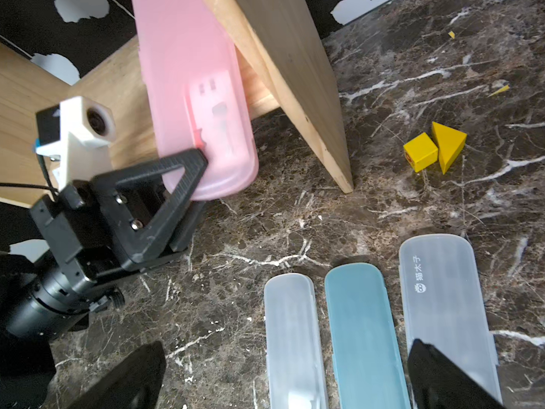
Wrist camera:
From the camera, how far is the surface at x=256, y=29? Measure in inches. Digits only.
6.2
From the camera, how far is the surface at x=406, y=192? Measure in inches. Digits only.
13.1
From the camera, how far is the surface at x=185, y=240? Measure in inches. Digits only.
8.5
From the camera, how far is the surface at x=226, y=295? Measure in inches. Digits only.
16.8
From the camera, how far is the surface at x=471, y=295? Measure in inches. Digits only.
10.0
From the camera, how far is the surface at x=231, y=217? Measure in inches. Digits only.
18.6
